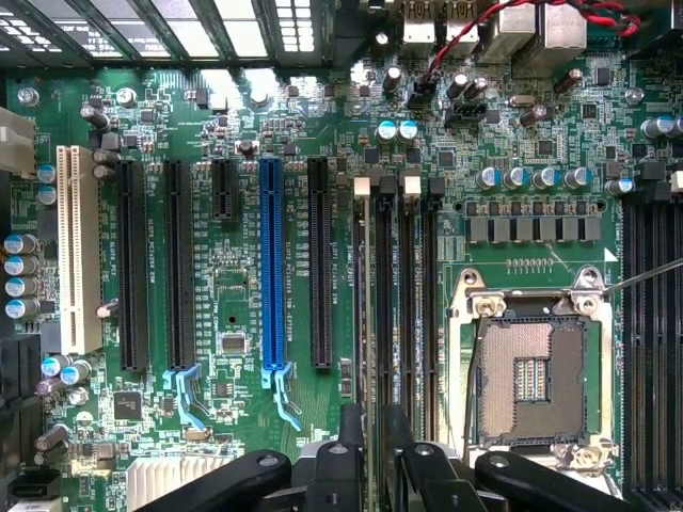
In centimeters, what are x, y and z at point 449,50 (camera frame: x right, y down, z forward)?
(4.7, -9.1, 18.0)

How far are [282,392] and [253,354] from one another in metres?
0.02

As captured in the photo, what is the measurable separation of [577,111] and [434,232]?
0.09 metres

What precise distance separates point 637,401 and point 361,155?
0.17 metres

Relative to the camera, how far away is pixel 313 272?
18.6cm

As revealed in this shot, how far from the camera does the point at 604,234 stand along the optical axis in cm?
19.2

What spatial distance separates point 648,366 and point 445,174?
0.13 metres

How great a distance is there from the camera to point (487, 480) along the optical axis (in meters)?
0.09

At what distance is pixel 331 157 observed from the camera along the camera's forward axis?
18.8 cm

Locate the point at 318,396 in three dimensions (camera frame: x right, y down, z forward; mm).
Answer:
(-10, 61, 189)

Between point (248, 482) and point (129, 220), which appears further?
point (129, 220)

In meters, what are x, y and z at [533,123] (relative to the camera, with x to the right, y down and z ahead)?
(0.086, -0.061, 0.185)

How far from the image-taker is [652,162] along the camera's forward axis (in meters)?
0.19

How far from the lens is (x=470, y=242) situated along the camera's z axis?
19.0 cm

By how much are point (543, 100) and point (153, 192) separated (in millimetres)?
181

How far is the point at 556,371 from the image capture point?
191mm

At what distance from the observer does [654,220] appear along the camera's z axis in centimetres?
18.8

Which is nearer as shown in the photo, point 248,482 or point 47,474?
point 248,482

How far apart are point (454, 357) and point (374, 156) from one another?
98 millimetres

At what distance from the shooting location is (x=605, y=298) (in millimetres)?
191
